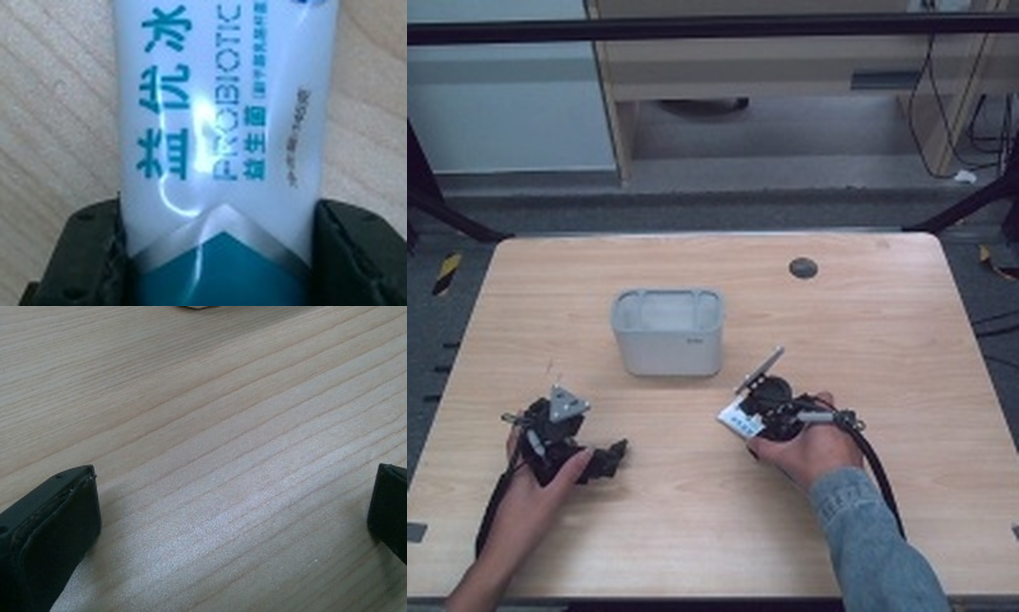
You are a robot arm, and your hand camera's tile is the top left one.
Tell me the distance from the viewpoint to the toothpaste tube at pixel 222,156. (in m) 0.082 m
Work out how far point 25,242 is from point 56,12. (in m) 0.044 m
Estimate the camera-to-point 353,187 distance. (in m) 0.114 m
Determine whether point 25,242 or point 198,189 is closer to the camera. point 198,189
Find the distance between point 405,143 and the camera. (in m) 0.115 m
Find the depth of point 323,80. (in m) 0.087 m
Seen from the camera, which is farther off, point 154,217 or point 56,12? point 56,12
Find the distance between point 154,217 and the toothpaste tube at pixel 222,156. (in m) 0.013 m
